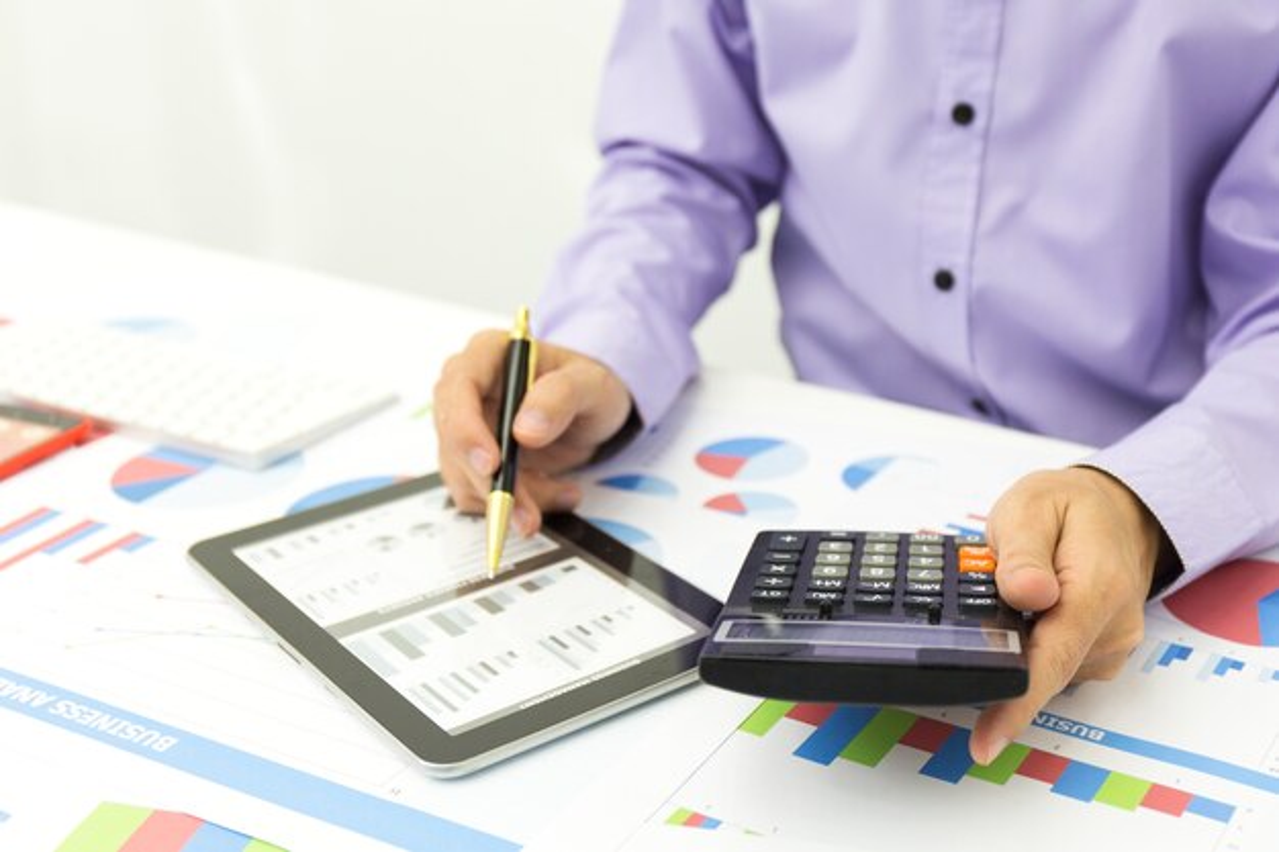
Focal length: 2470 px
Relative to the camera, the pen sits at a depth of 114.5 cm.
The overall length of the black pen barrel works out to 7.1 cm.
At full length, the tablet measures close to 21.8 cm.
